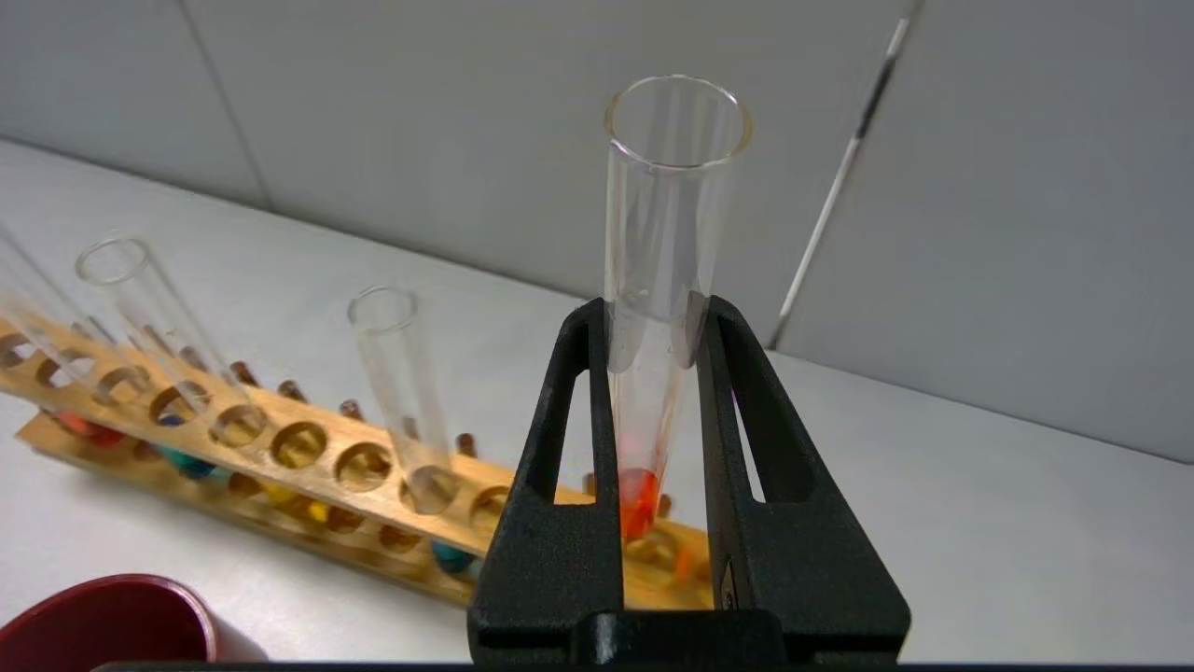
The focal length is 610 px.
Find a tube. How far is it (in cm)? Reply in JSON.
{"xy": [383, 309], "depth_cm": 16.2}
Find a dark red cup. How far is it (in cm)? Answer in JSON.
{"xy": [131, 617], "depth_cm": 21.6}
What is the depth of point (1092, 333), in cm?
32.7
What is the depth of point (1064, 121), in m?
0.258
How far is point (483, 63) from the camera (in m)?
0.329
